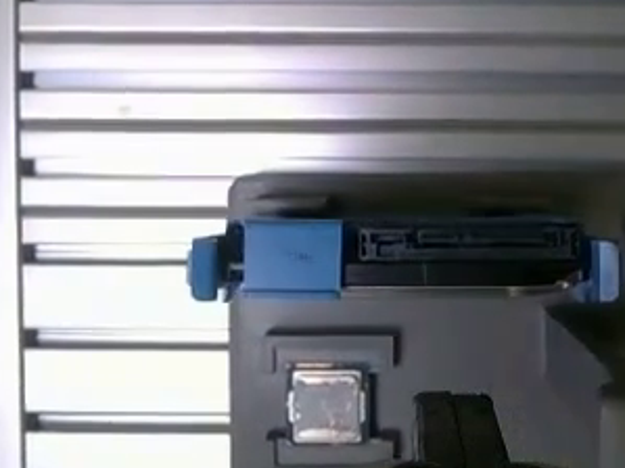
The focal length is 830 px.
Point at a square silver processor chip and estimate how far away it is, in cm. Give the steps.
Location: (325, 400)
Edge pixels: (287, 406), (364, 406)
Apparent size = 364 - 287 = 77 px
Physical size: about 3.4 cm
Depth = focal length * physical size / apparent size = 830 * 3.4 / 77 = 36.6 cm
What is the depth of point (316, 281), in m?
0.221
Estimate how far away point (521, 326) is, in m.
0.375
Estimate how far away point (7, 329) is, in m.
0.380
